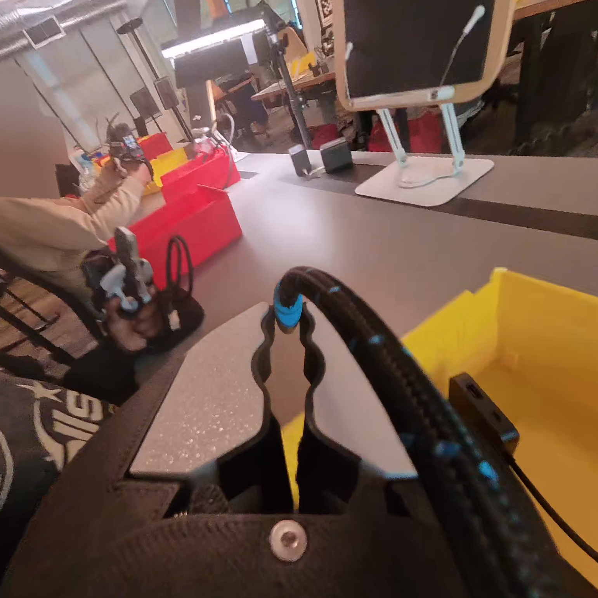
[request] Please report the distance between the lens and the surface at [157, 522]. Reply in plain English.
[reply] 49 millimetres or so.
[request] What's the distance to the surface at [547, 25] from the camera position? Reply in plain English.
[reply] That's 1461 millimetres.
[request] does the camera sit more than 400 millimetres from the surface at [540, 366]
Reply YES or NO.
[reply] NO
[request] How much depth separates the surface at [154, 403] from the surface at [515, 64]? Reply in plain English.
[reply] 2540 millimetres behind.
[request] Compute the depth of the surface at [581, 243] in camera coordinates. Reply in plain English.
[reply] The camera is 396 millimetres from the surface at [581, 243].
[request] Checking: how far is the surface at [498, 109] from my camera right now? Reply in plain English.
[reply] Roughly 2548 millimetres from the viewpoint.
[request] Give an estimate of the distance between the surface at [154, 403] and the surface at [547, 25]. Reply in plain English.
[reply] About 2105 millimetres apart.
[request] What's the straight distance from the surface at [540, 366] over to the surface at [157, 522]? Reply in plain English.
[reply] 321 millimetres
